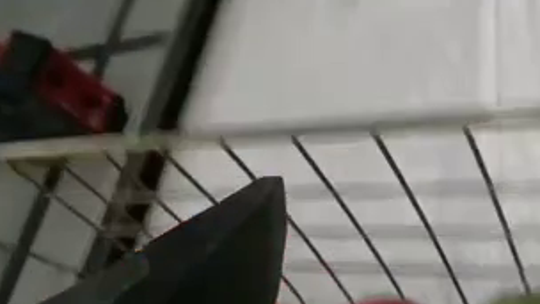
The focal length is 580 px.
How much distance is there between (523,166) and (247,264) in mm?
221

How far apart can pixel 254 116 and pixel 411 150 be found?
11.7 centimetres

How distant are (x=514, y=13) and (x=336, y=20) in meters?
0.123

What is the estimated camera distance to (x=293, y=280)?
0.310 m

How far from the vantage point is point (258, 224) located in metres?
0.089

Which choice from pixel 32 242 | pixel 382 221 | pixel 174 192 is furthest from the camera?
pixel 32 242

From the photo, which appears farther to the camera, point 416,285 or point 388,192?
point 388,192

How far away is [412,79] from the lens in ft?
1.083

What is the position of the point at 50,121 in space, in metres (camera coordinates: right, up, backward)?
(-0.602, 0.090, -1.757)

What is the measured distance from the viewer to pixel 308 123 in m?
0.358

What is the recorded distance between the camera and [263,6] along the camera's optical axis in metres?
0.435

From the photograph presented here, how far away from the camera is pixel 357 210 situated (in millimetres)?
309

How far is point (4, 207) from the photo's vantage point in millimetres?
2003

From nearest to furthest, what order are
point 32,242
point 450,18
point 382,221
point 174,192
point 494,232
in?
1. point 494,232
2. point 382,221
3. point 450,18
4. point 174,192
5. point 32,242

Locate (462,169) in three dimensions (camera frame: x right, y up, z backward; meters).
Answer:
(0.099, -0.010, -0.285)

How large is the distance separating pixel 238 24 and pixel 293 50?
0.216 feet

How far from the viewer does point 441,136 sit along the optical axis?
11.85 inches

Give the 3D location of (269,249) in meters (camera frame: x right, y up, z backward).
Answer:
(0.000, -0.016, -0.095)

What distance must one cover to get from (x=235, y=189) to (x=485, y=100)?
0.159m

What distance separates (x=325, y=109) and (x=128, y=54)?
1.802m

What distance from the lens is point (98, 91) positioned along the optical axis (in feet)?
5.840

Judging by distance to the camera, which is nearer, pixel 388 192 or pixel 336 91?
pixel 388 192

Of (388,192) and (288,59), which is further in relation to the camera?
(288,59)
